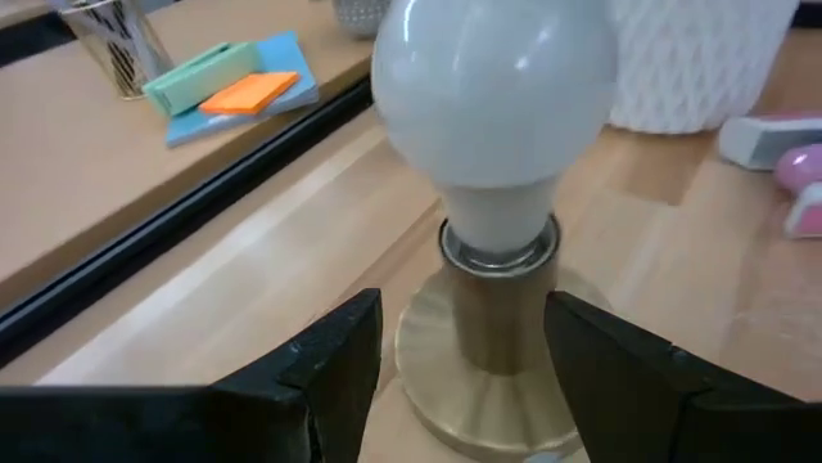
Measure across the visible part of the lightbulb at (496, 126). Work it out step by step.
Actual span ≈ 4.9 cm
Edge pixels: (387, 126), (600, 126)
Span in the image = 600 - 387 = 213 px
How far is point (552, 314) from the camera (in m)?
0.101
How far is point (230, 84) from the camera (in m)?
0.449
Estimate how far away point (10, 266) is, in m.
0.300
